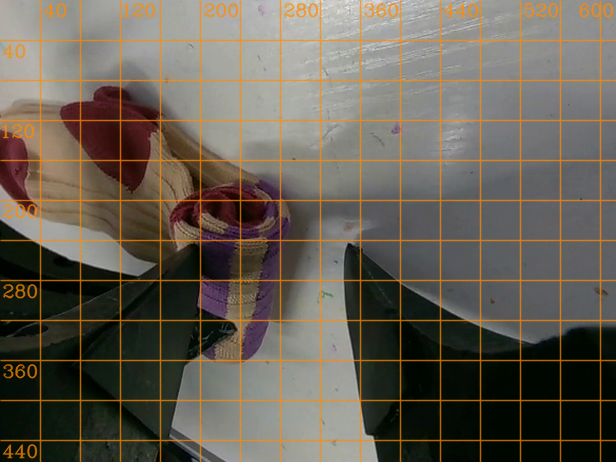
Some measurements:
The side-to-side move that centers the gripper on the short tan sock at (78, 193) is 0.105 metres left.
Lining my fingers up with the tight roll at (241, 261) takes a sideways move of 0.010 metres left.
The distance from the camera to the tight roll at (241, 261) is 0.145 metres.
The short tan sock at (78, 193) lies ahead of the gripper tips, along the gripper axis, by 0.064 metres.
